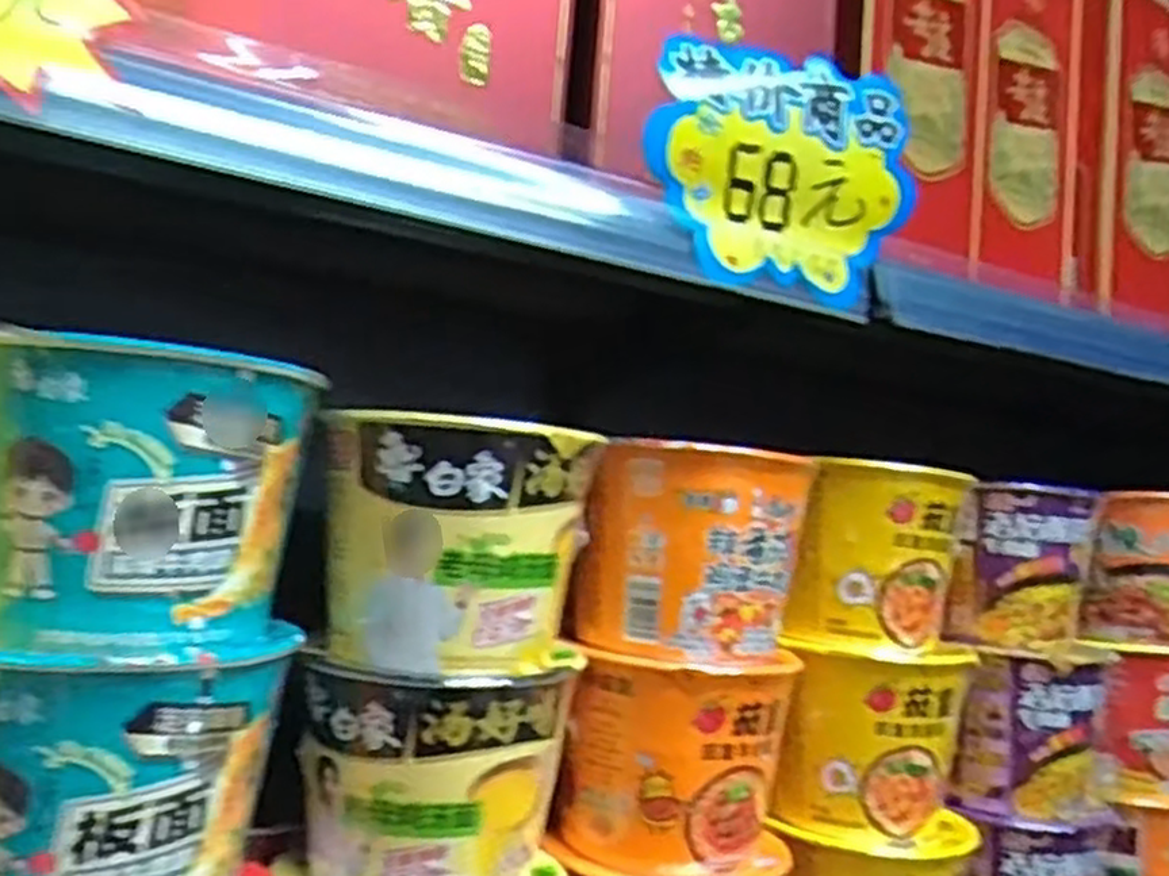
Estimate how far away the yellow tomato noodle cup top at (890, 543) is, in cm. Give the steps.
Edge pixels: (897, 462), (858, 646)
True span ≈ 11.1 cm
Span in pixels = √((897 - 858)² + (646 - 462)²) = 188 px
Focal length ≈ 980 px
Depth = focal length × true span / span in pixels = 980 × 11.1 / 188 = 57.9 cm
